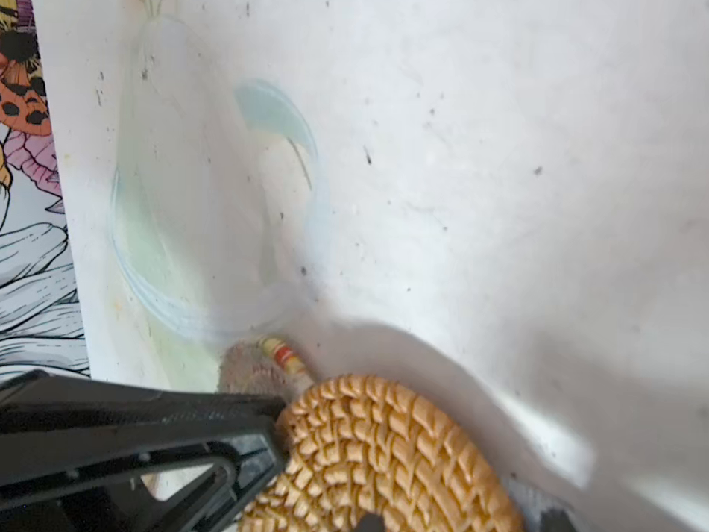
The depth of the surface at (269,77) is 16.5cm.
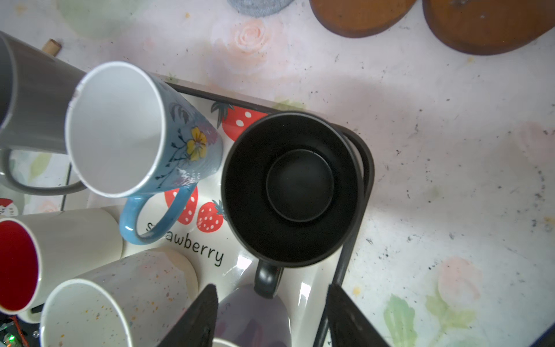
The depth of the surface at (300,319) is 20.2cm.
